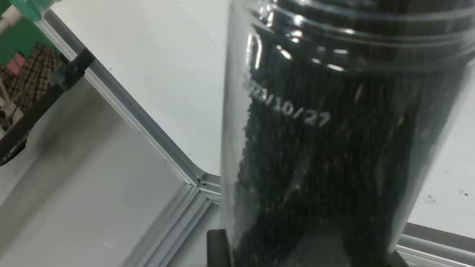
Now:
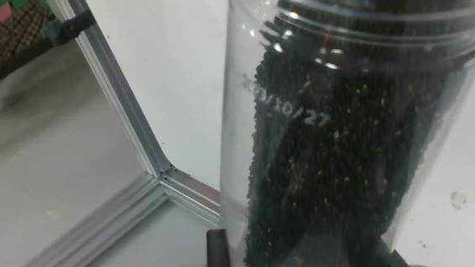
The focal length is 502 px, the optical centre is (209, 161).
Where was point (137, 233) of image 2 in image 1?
[190, 243]
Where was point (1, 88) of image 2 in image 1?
[33, 135]
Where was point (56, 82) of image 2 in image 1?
[80, 116]
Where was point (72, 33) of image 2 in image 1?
[78, 73]
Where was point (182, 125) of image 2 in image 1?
[202, 133]
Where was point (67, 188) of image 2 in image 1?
[116, 215]
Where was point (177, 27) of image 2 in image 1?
[168, 45]
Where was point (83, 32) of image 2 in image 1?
[89, 68]
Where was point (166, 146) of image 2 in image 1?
[193, 155]
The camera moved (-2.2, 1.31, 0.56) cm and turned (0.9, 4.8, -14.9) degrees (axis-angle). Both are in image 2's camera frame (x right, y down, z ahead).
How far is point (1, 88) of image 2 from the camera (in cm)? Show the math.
In image 1: (33, 135)
Lens distortion: small
Without the rotation = (33, 135) rotated by (-0.9, -4.8, 14.9) degrees = (-3, 91)
Shift in x = -3 - 1 = -4 px, too small to triangulate
Depth by eye ~ 201.3 cm
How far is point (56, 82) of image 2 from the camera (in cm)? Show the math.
In image 1: (80, 116)
Lens distortion: small
Without the rotation = (80, 116) rotated by (-0.9, -4.8, 14.9) degrees = (50, 85)
Shift in x = 50 - 56 = -6 px, too small to triangulate
Depth by eye ~ 191.3 cm
